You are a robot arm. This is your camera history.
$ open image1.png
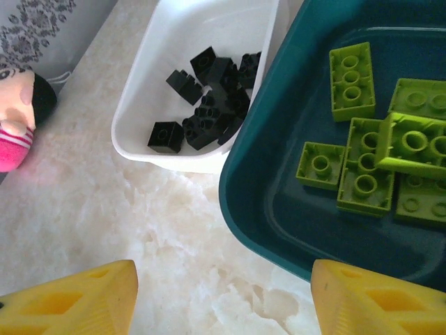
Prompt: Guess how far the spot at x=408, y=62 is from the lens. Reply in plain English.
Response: The spot at x=408, y=62 sits 23.3 centimetres from the camera.

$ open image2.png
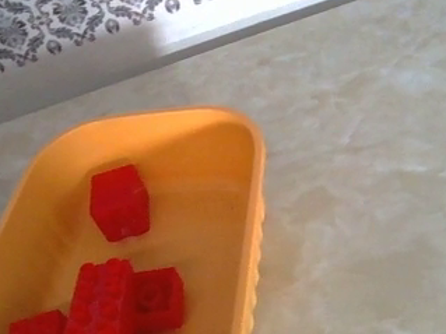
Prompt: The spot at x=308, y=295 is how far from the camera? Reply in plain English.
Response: The camera sees the spot at x=308, y=295 at a depth of 32.4 centimetres.

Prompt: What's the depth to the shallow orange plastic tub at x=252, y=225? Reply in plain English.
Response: The camera is separated from the shallow orange plastic tub at x=252, y=225 by 28.4 centimetres.

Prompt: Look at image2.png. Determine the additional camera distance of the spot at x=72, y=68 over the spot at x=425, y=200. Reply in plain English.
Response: Seen from the camera, the spot at x=72, y=68 lies further off than the spot at x=425, y=200 by about 18.8 centimetres.

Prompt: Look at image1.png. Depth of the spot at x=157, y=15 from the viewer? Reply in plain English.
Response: The depth at the spot at x=157, y=15 is 32.9 centimetres.

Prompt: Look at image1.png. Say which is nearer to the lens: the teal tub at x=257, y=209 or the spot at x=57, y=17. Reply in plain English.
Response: For the teal tub at x=257, y=209 versus the spot at x=57, y=17, closer to the camera is the teal tub at x=257, y=209.

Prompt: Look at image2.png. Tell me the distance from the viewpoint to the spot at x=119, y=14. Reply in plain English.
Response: The spot at x=119, y=14 lies at roughly 51.6 centimetres from the camera.

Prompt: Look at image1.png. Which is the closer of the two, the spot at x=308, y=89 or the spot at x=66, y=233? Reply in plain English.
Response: The spot at x=308, y=89 and the spot at x=66, y=233 differ in depth, and the closer of them is the spot at x=308, y=89.

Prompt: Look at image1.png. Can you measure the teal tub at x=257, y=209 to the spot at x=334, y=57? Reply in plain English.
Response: The segment joining the teal tub at x=257, y=209 and the spot at x=334, y=57 has a length of 15.1 centimetres.

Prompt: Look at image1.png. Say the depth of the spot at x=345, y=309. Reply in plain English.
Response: The distance from the camera to the spot at x=345, y=309 is 7.0 centimetres.

